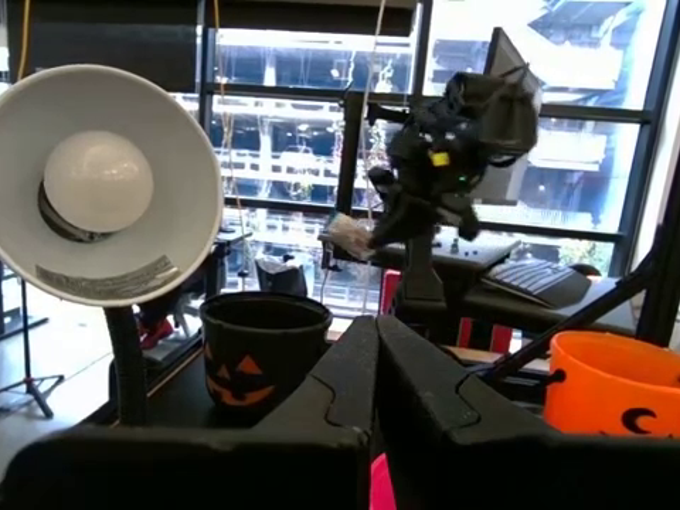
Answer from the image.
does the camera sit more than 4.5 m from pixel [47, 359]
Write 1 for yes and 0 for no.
0
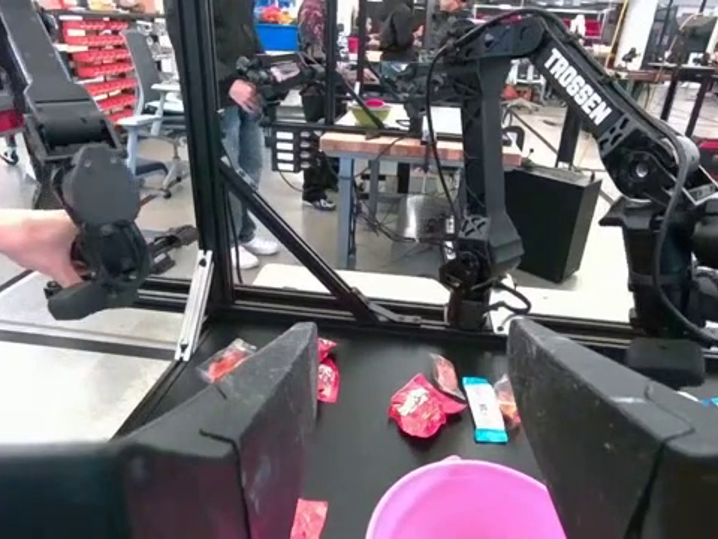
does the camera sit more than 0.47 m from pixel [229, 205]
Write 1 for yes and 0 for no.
1
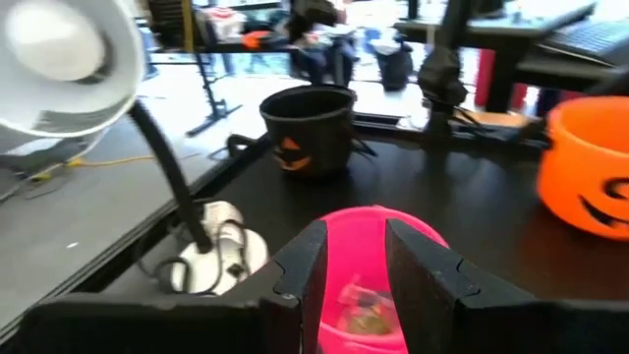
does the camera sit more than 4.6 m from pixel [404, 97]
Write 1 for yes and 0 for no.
0
